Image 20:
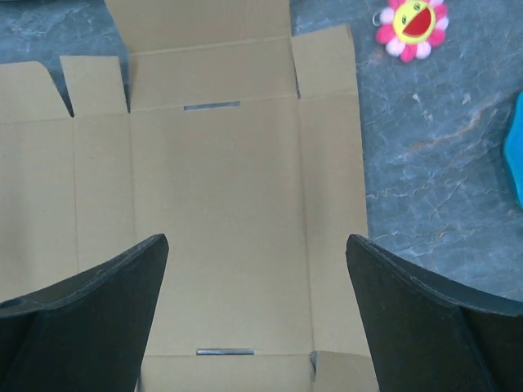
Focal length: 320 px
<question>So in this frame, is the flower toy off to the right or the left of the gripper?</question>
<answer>Right.</answer>
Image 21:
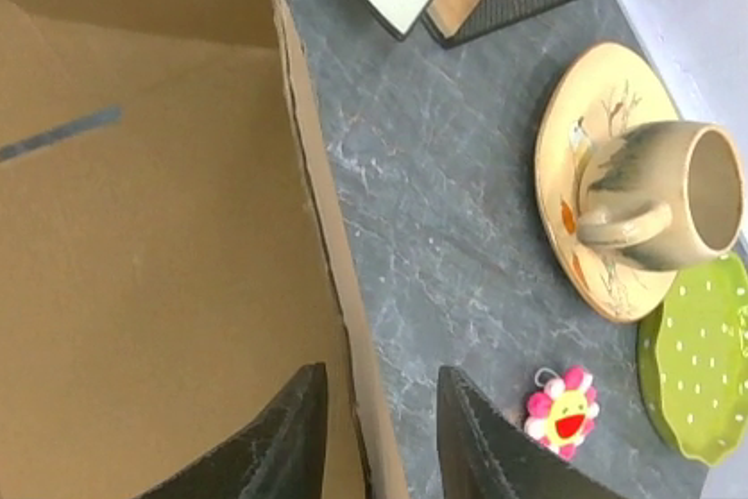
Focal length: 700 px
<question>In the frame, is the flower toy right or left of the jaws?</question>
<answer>Right.</answer>
